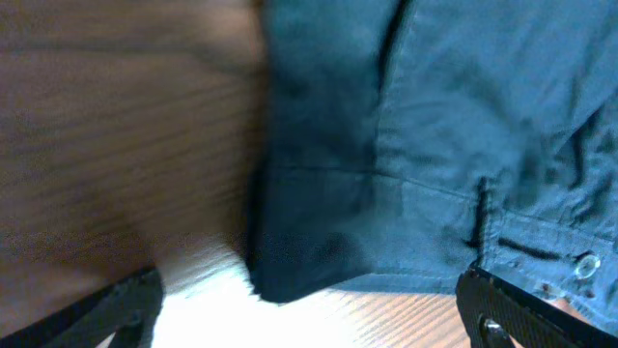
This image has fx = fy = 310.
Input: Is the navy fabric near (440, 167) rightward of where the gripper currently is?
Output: Yep.
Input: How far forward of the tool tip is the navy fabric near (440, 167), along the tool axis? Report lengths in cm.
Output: About 6.0 cm.
